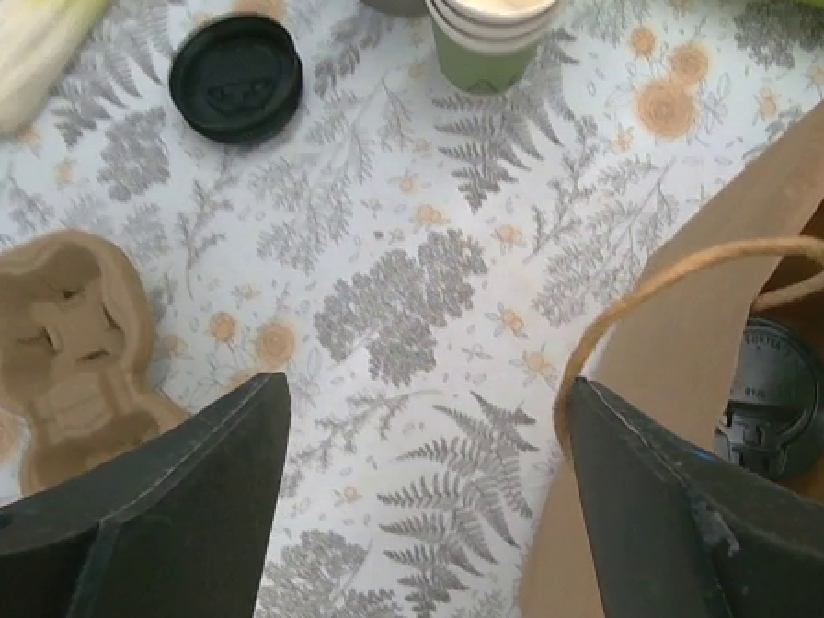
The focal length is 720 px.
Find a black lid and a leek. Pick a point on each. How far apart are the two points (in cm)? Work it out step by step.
Black lid: pixel (234, 80), depth ≈ 50.7 cm
Leek: pixel (13, 52), depth ≈ 49.6 cm
Gap across the image ≈ 15.3 cm
Depth gap = 50.7 - 49.6 = 1.1 cm
Distance = √(gap across the image² + depth gap²) = √(15.3² + 1.1²) = 15.3 cm
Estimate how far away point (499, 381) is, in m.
0.51
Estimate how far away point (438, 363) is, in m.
0.51
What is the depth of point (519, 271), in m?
0.52
